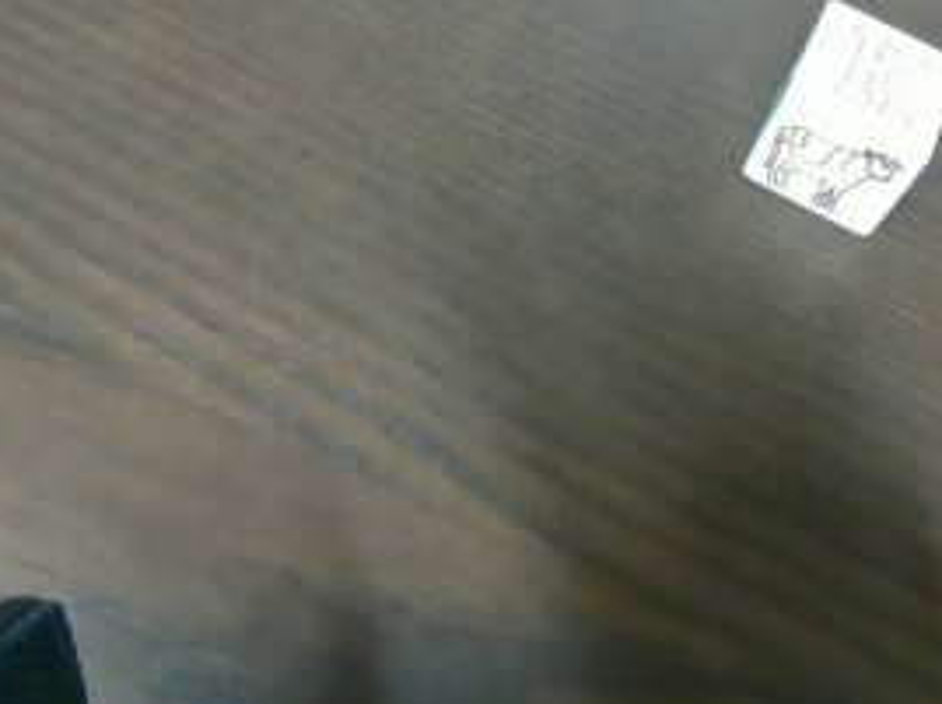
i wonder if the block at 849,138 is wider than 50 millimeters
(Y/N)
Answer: N
